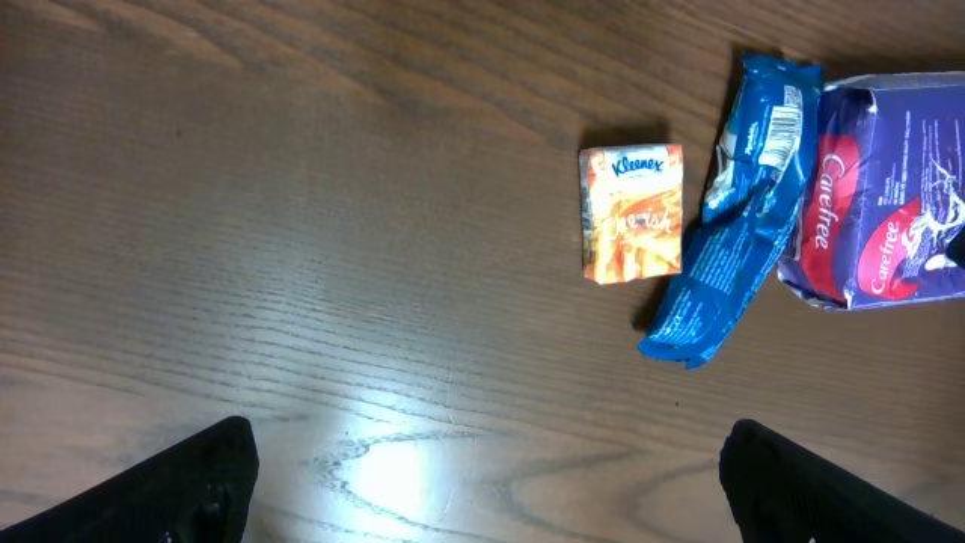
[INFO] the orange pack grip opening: 0.055 m
